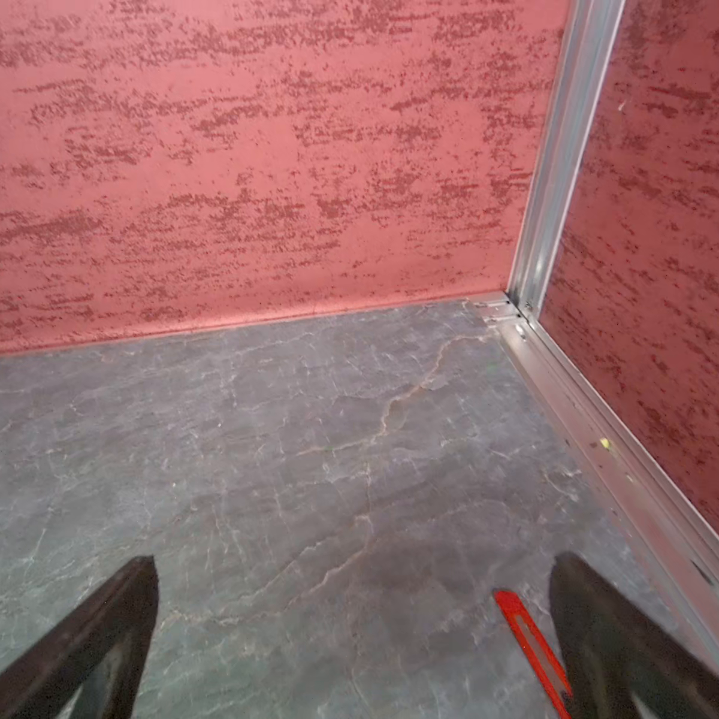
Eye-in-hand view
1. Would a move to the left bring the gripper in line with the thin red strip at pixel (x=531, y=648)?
no
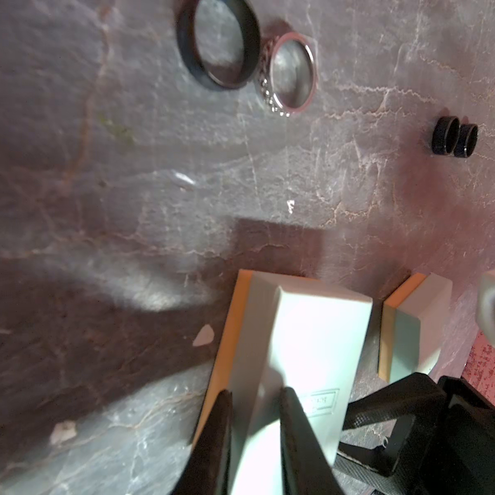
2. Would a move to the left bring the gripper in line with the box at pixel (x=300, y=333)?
no
